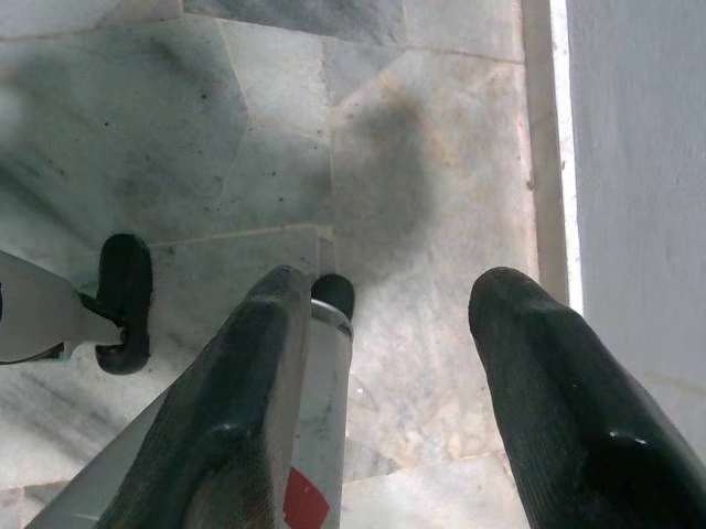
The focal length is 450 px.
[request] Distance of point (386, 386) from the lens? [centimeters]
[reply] 65.4
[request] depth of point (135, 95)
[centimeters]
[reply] 64.1
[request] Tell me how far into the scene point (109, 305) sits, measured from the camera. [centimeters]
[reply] 59.5
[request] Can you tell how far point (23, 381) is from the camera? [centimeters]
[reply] 64.6
